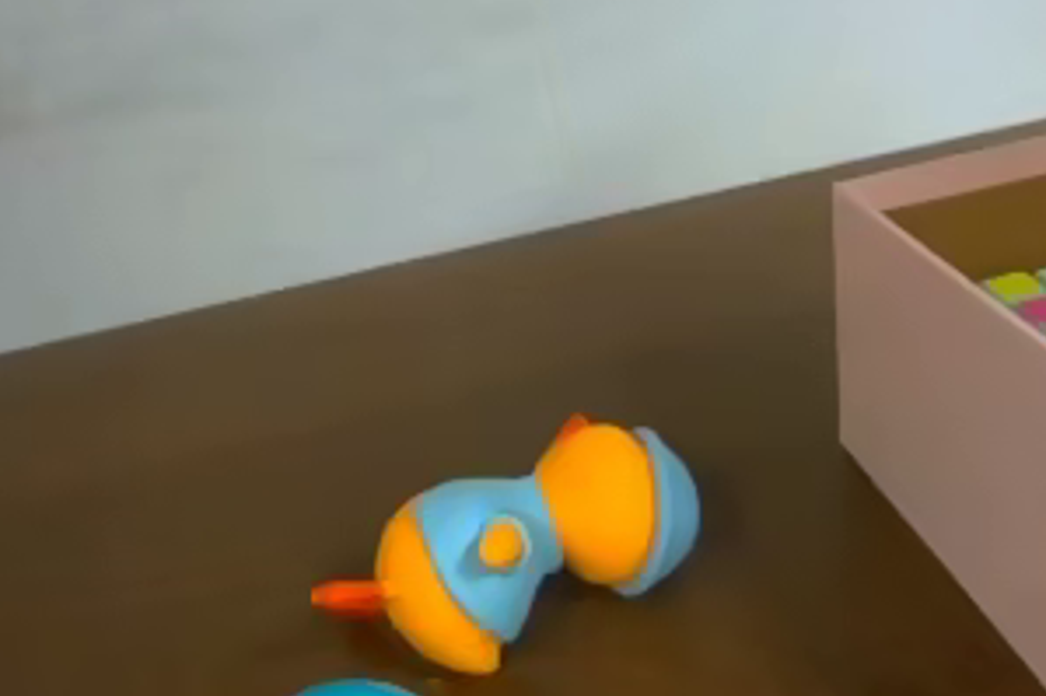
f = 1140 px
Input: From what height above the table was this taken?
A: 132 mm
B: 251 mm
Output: B
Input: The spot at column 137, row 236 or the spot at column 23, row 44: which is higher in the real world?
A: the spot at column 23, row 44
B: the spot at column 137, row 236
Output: A
